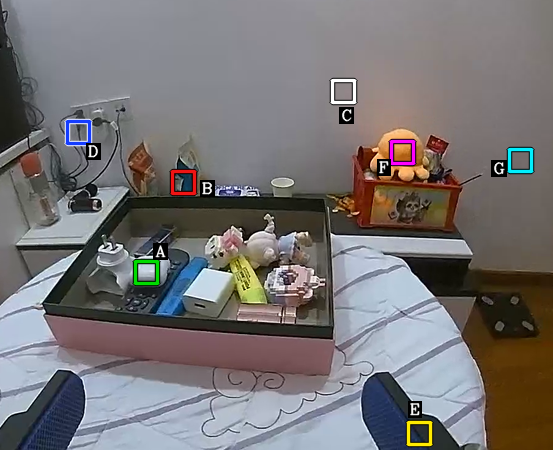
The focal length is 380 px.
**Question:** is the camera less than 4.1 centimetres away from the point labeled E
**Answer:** no

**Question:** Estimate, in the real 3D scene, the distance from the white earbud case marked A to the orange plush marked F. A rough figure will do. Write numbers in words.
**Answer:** ninety centimetres

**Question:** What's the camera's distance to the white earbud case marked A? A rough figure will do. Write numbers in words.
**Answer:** thirty-nine centimetres

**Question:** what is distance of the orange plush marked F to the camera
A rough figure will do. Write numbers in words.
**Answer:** one hundred seven centimetres

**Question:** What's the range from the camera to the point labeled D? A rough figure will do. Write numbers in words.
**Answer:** one hundred twenty-five centimetres

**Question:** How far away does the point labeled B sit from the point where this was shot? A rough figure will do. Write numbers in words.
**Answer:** one hundred nineteen centimetres

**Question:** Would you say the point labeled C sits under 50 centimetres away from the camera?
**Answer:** no

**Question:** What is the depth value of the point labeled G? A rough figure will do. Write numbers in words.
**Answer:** one hundred twenty-four centimetres

